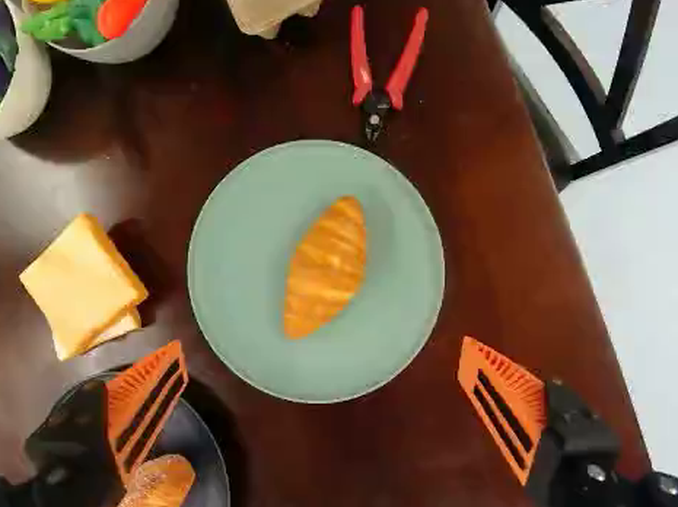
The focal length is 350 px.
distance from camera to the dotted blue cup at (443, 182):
No dotted blue cup visible
the green plate at (242, 337) distance from lens:
355 millimetres
point (308, 6) depth value:
346 millimetres
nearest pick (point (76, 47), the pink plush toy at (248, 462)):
Not found
point (322, 152) observed depth:
340 millimetres
camera-to-orange croissant at (325, 267) distance:
304 millimetres
